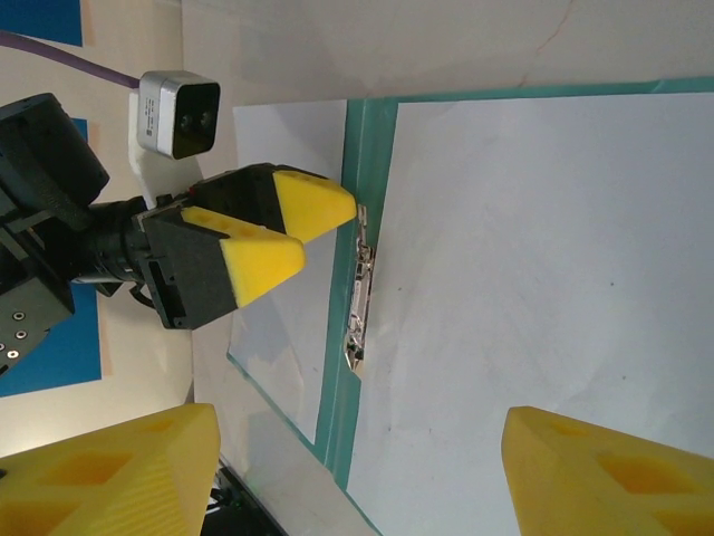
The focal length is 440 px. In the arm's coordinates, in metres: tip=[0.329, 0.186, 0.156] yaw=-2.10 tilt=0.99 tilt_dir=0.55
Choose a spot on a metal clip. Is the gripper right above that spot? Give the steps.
Metal clip: pixel (365, 254)
Spot straight below the gripper: (636, 339)
Error right in the image ≈ -0.177 m
Error up in the image ≈ 0.029 m
Image right, in the arm's axes = (cos(yaw), sin(yaw)) = (cos(-2.10), sin(-2.10)) = (-0.505, -0.863)
Image up, in the arm's axes = (-sin(yaw), cos(yaw)) = (0.863, -0.505)
Move = error right × image right + error up × image up = -0.177 × (-0.505, -0.863) + 0.029 × (0.863, -0.505) = (0.114, 0.138) m
Target = tip + move = (0.329, 0.186) + (0.114, 0.138) = (0.443, 0.324) m
Distance to move = √(0.114² + 0.138²) = 0.179 m
Lined up (within 0.02 m)? 0.179 ≥ 0.02, so no
